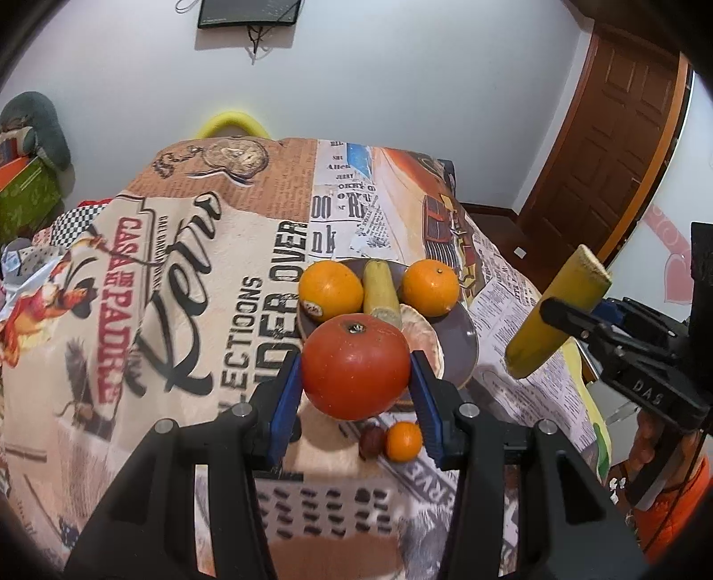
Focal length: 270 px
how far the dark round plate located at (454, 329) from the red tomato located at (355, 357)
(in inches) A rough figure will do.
About 9 in

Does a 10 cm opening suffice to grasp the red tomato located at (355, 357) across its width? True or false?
True

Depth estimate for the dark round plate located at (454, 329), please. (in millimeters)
About 298 mm

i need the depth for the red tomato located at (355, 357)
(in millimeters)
About 100 mm

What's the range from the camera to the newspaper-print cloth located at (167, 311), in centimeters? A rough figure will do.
About 22 cm

